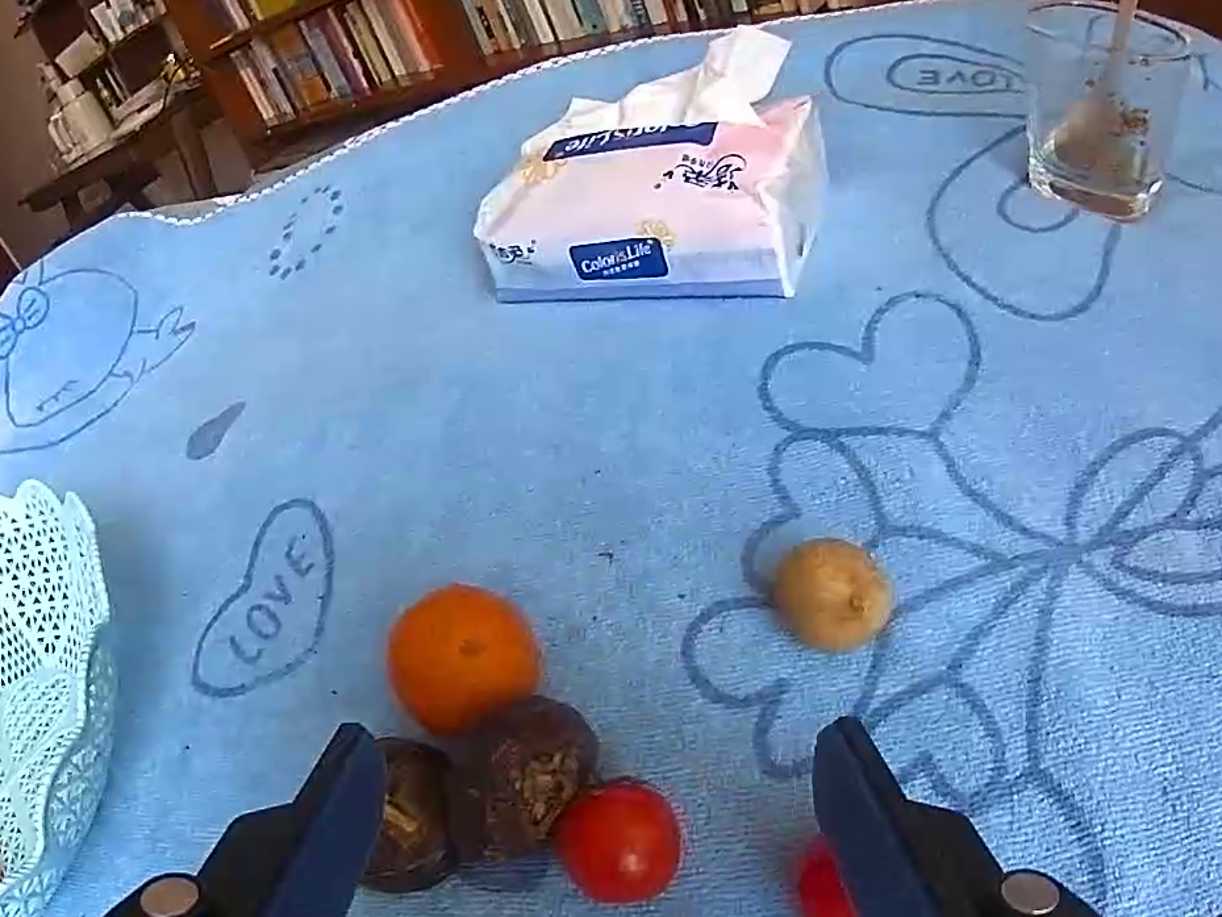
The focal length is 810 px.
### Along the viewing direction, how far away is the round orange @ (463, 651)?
19.5 cm.

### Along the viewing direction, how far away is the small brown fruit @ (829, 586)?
18.2 cm.

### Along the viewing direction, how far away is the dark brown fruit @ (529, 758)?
16.8 cm.

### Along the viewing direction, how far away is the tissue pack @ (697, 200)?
26.6 cm.

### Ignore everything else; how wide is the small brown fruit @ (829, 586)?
2.5 cm.

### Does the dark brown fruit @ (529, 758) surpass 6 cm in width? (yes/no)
No.

